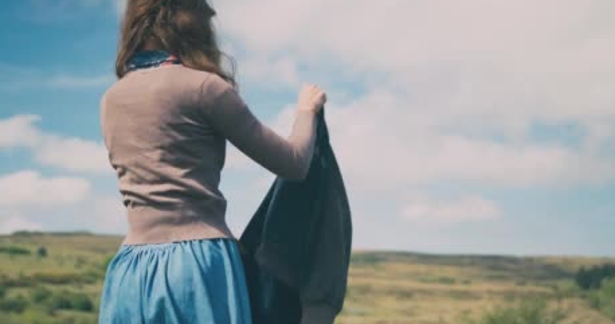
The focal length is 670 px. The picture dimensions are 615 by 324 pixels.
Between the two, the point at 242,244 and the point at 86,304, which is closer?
the point at 242,244

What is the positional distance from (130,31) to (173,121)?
0.39 meters

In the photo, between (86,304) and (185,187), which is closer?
(185,187)

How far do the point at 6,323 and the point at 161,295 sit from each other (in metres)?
45.5

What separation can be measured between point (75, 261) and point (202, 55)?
54901 mm

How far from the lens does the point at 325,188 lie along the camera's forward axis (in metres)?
2.48

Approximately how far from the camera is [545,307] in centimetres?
1571

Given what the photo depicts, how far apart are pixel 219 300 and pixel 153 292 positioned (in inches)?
8.4

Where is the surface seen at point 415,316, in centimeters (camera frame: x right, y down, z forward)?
(846, 1209, 5243)

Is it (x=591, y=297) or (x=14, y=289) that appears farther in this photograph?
(x=14, y=289)

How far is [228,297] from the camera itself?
2147mm

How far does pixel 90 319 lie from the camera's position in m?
45.9

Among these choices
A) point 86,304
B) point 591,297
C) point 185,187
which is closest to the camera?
point 185,187

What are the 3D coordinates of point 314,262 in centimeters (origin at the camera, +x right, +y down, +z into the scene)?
(3, 36, 241)

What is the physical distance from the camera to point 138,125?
2205 millimetres

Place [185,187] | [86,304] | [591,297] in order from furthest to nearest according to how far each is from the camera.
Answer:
[86,304], [591,297], [185,187]

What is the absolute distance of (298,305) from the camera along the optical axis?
2459mm

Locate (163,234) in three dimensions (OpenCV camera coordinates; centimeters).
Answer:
(-47, 24, 218)

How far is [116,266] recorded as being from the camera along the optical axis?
7.54 feet

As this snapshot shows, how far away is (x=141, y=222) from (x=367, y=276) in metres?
64.9

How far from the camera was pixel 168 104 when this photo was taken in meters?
2.15

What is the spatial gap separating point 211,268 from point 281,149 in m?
0.44

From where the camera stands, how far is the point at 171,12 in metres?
2.24
